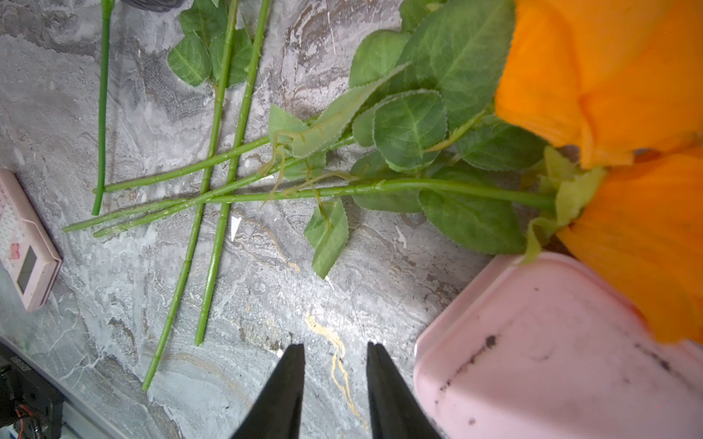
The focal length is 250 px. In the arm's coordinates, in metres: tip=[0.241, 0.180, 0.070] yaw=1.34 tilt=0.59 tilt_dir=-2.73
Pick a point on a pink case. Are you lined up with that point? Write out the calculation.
Pink case: pixel (540, 359)
Where the gripper would land: (376, 303)
Offset right in the image ≈ 0.073 m
Offset up in the image ≈ -0.002 m
Image right, in the arm's axes = (cos(yaw), sin(yaw)) = (cos(1.34), sin(1.34)) = (0.229, 0.973)
Image up, in the arm's axes = (-sin(yaw), cos(yaw)) = (-0.973, 0.229)
Move = offset right * image right + offset up * image up = 0.073 * (0.229, 0.973) + (-0.002) * (-0.973, 0.229) = (0.019, 0.071) m
Goal = tip + move = (0.241, 0.180) + (0.019, 0.071) = (0.260, 0.251) m
Distance to move = sqrt(0.019^2 + 0.071^2) = 0.073 m
Lined up (within 0.02 m)? 0.073 >= 0.02, so no
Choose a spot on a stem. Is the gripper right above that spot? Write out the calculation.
Stem: pixel (252, 67)
Where the gripper would land: (376, 303)
Offset right in the image ≈ -0.090 m
Offset up in the image ≈ 0.150 m
Image right, in the arm's axes = (cos(yaw), sin(yaw)) = (cos(1.34), sin(1.34)) = (0.229, 0.973)
Image up, in the arm's axes = (-sin(yaw), cos(yaw)) = (-0.973, 0.229)
Move = offset right * image right + offset up * image up = -0.090 * (0.229, 0.973) + 0.150 * (-0.973, 0.229) = (-0.167, -0.053) m
Goal = tip + move = (0.241, 0.180) + (-0.167, -0.053) = (0.074, 0.127) m
Distance to move = sqrt((-0.167)^2 + (-0.053)^2) = 0.175 m
Lined up (within 0.02 m)? 0.175 >= 0.02, so no
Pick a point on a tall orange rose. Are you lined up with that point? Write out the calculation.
Tall orange rose: pixel (601, 86)
Where the gripper would land: (376, 303)
Offset right in the image ≈ 0.076 m
Offset up in the image ≈ 0.084 m
Image right, in the arm's axes = (cos(yaw), sin(yaw)) = (cos(1.34), sin(1.34)) = (0.229, 0.973)
Image up, in the arm's axes = (-sin(yaw), cos(yaw)) = (-0.973, 0.229)
Move = offset right * image right + offset up * image up = 0.076 * (0.229, 0.973) + 0.084 * (-0.973, 0.229) = (-0.064, 0.093) m
Goal = tip + move = (0.241, 0.180) + (-0.064, 0.093) = (0.177, 0.273) m
Distance to move = sqrt((-0.064)^2 + 0.093^2) = 0.113 m
Lined up (within 0.02 m)? 0.113 >= 0.02, so no
